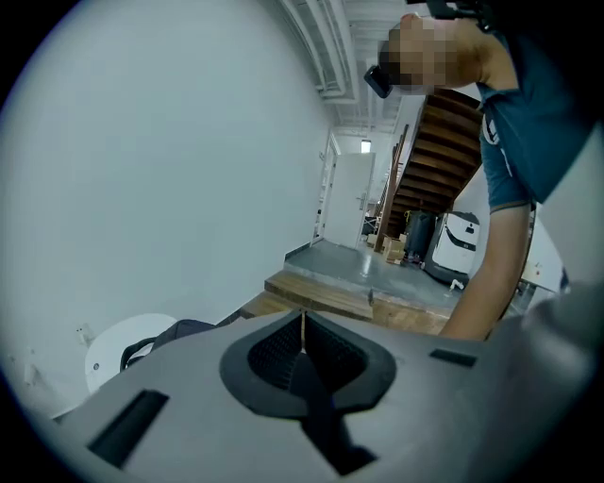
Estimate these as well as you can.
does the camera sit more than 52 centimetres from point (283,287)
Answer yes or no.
Yes.
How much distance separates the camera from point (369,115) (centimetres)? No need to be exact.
159 centimetres.
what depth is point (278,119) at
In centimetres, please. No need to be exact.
90 centimetres.
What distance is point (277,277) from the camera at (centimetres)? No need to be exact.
139 centimetres.
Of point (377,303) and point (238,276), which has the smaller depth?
Point (238,276).
